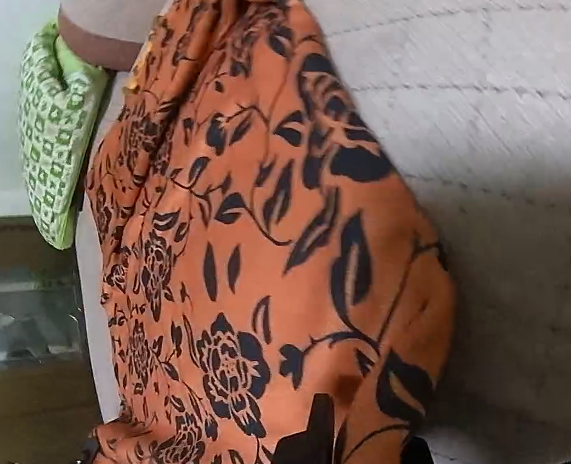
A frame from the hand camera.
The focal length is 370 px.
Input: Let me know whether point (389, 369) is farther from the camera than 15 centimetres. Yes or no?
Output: no
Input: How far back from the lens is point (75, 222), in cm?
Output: 90.0 centimetres
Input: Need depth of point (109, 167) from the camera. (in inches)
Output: 18.2 inches
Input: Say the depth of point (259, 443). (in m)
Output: 0.180 metres
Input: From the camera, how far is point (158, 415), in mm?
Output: 306 millimetres
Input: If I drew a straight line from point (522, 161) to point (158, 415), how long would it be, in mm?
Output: 342 millimetres
